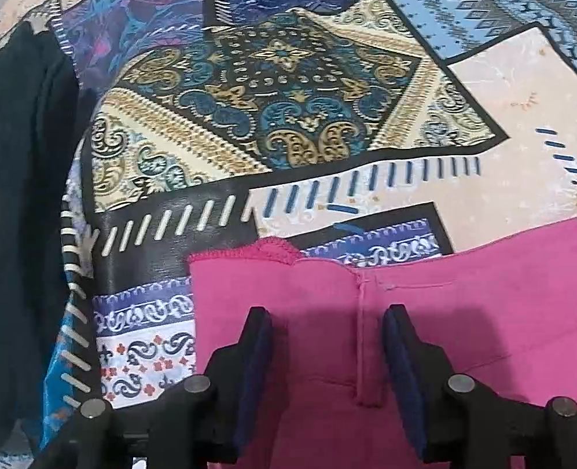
What's the front-to-back distance from the surface at [500, 93] to the surface at [121, 21], relative to the camera, in m?
0.127 metres
What's the depth of the surface at [217, 260] in this frame, in m?
0.141 metres
what is distance of the surface at [44, 285] to the camera
In m, please.
0.133 metres
What is the Euclidean distance between the surface at [349, 357] and the surface at [512, 376], in m?
0.057 metres
Is the surface at [512, 376] less than 0.039 metres away from where the picture was taken? Return a boolean.
false
how far away is the surface at [367, 392] from the camera in this shot
In m, please.
0.101 metres
What's the 3D distance the surface at [121, 21] to the surface at [500, 93], in m?
0.394 metres
Estimate the distance between the camera and the surface at [349, 357]. In m, please.
0.109 metres
